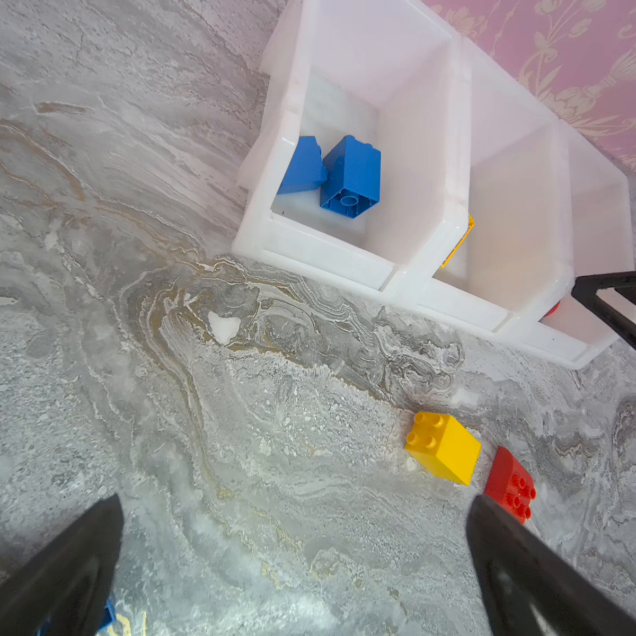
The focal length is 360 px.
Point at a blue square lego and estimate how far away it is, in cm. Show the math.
Position in the image: (349, 193)
Edges: (327, 175), (380, 177)
Size in pixels = √((380 − 327)² + (177 − 175)²) = 53 px
Physical size ≈ 3.8 cm
Distance = focal length × physical size ÷ size in pixels = 360 × 3.8 ÷ 53 = 25.8 cm
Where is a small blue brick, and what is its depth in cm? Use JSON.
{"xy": [307, 173], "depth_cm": 24.8}
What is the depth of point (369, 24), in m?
0.240
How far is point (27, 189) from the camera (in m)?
0.188
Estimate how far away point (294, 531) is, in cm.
22.7
